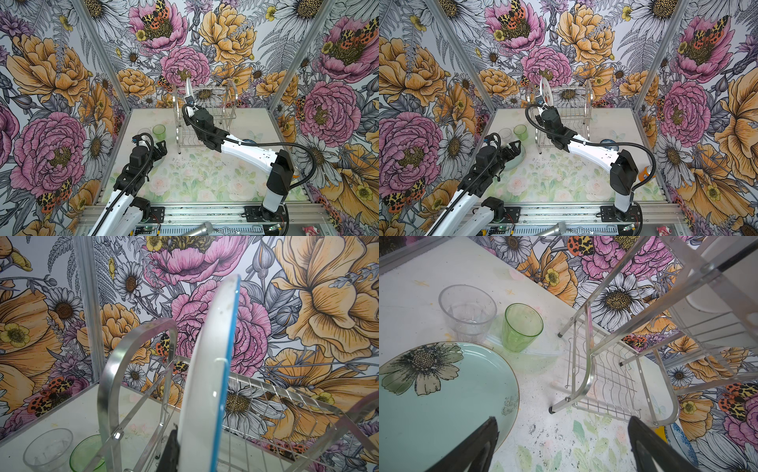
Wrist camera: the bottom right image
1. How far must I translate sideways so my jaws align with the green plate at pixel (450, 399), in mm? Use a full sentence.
I need to move sideways to line up with the green plate at pixel (450, 399), and the move is 188 mm to the left.
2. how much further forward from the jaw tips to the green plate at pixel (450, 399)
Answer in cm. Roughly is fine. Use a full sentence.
Along where the gripper points, the separation between its tips and the green plate at pixel (450, 399) is 11 cm.
